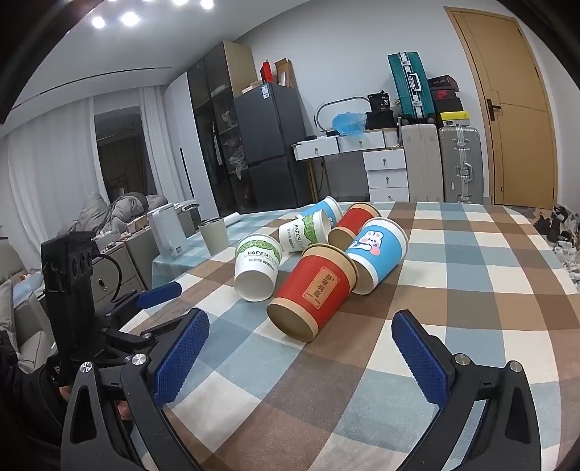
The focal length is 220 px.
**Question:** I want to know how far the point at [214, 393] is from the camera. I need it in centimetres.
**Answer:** 16.4 centimetres or so.

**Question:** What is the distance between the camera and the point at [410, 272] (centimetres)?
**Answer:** Roughly 27.9 centimetres.

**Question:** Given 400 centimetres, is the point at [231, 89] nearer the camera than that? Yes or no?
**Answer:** Yes

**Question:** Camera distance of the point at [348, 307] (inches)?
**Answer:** It's about 9.7 inches away.

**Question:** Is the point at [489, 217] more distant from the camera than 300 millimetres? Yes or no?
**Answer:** Yes

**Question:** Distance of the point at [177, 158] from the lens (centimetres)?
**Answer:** It's about 347.1 centimetres away.

